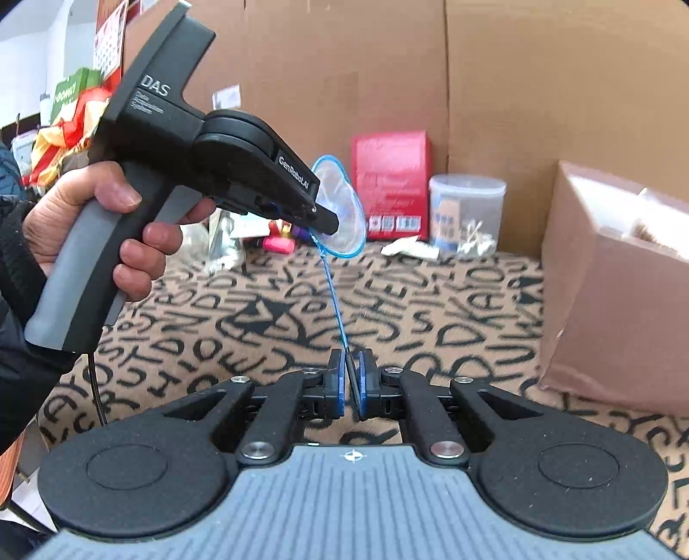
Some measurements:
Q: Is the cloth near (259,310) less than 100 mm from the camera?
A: No
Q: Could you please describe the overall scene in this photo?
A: A hand on the left holds a grey and black handheld device that grips a blue-rimmed, translucent item with a thin blue stem, while a black gripper at the bottom closes around the lower end of the stem. They are above a surface covered in a brown fabric printed with black letters. Behind them are a red box, a clear plastic tub, a pinkish-brown box and large sheets of cardboard.
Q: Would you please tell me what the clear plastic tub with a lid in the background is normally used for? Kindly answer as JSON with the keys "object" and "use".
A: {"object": "clear plastic tub with a lid", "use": "storing small items"}
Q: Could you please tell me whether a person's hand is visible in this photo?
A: Yes, a person's hand is visible on the left.
